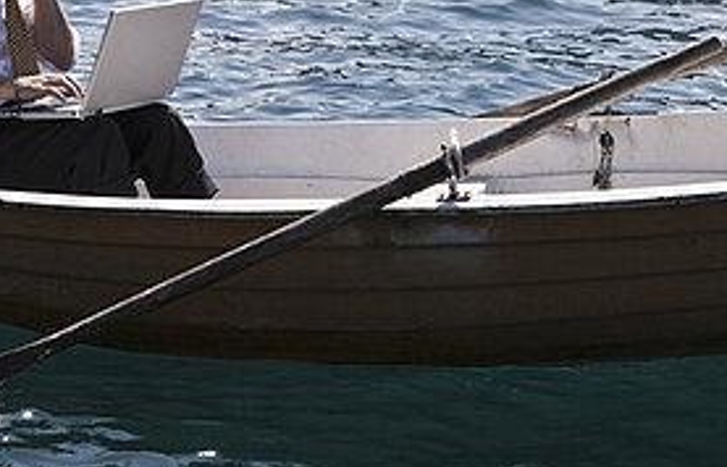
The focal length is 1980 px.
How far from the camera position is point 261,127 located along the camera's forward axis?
367 inches

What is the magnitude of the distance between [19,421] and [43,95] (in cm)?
136

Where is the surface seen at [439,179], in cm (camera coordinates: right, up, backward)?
(28, 20, -736)

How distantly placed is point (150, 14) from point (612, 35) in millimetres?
7246

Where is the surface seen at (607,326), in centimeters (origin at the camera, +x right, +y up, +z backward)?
(94, -36, -768)

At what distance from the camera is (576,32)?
14.7 m

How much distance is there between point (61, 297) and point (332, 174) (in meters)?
1.68

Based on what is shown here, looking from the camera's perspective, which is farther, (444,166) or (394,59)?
(394,59)

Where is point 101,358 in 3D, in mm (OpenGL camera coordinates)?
(-1099, -522, -8329)

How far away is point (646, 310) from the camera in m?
7.62

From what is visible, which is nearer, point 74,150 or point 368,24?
point 74,150

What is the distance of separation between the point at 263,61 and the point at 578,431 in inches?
264

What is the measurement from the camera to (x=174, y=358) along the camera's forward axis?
8262mm

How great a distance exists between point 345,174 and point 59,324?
5.61 feet

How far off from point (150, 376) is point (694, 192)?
2.37 meters

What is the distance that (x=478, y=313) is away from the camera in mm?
7729

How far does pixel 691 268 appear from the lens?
751 cm

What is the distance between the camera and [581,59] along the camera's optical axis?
547 inches

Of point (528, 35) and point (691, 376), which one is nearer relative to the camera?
point (691, 376)

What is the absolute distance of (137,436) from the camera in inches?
300

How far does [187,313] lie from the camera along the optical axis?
8.06m
